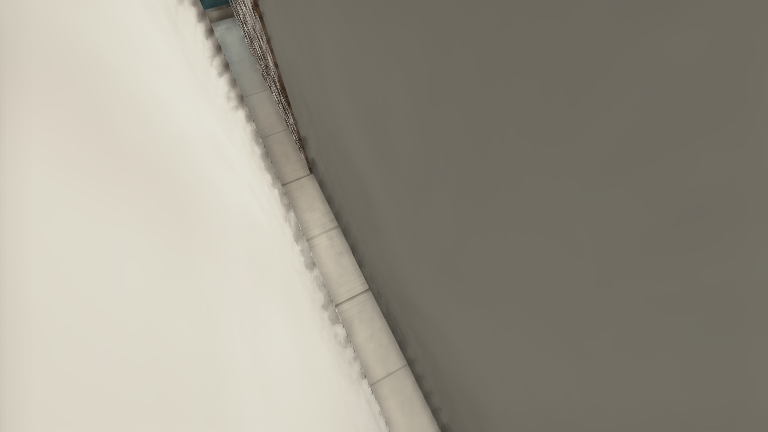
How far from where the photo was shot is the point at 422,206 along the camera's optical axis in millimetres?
336

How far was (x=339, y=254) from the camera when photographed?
1.328m

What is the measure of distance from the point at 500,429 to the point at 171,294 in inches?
18.20

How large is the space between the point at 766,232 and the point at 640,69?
5.8 centimetres

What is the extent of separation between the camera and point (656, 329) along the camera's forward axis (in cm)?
13.6

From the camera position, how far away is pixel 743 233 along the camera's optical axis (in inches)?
3.74

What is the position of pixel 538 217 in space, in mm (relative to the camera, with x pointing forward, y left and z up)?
(176, -83, -1)

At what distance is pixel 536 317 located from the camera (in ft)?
0.723

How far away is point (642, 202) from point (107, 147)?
170 mm

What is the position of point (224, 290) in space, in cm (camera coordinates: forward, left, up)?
(12.4, 6.0, -2.8)

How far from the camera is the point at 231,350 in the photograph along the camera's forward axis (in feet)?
0.345

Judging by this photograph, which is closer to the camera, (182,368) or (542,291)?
(182,368)

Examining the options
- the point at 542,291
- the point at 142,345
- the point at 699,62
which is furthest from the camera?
the point at 542,291

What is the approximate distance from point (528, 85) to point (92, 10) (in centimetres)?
17.3

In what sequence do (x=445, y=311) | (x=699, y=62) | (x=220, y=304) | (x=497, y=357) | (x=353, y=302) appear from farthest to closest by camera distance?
(x=353, y=302), (x=445, y=311), (x=497, y=357), (x=220, y=304), (x=699, y=62)

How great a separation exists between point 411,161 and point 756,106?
0.241 meters

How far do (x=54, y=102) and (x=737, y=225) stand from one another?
179 mm

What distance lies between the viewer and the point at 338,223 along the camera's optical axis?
1.356 m

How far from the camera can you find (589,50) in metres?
0.114

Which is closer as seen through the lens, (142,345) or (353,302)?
(142,345)

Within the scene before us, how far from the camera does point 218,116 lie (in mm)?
343

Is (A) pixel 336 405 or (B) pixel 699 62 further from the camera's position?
(A) pixel 336 405

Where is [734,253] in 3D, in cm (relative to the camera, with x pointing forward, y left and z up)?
(9.9, -10.7, -1.1)
